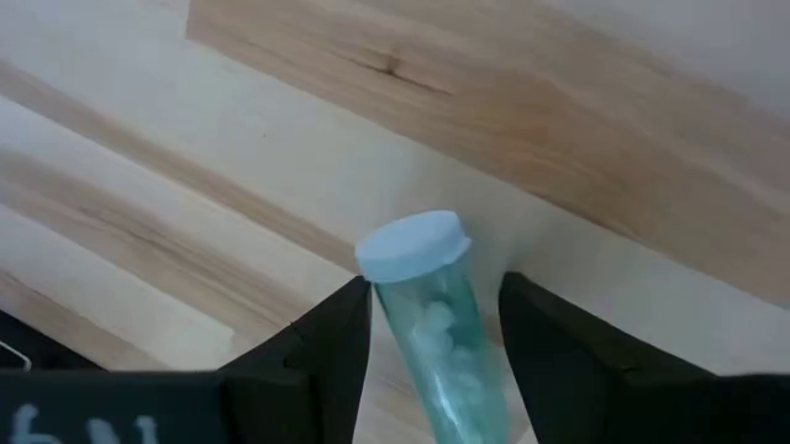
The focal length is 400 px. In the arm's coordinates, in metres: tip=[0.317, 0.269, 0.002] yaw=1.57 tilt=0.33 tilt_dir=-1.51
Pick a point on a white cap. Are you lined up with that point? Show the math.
White cap: at (421, 242)
Spot straight below the gripper: (438, 291)
Error right in the picture ≈ -0.004 m
Error up in the picture ≈ 0.017 m
Picture right, in the arm's axes = (cos(yaw), sin(yaw)) = (cos(1.57), sin(1.57)) = (0.001, 1.000)
Picture up, in the arm's axes = (-sin(yaw), cos(yaw)) = (-1.000, 0.001)
Move = error right × picture right + error up × picture up = -0.004 × (0.001, 1.000) + 0.017 × (-1.000, 0.001) = (-0.017, -0.004) m
Target = tip + move = (0.317, 0.269) + (-0.017, -0.004) = (0.300, 0.265) m
Length of the move = √((-0.017)² + (-0.004)²) = 0.017 m
Lined up (within 0.02 m)? 0.017 < 0.02, so yes
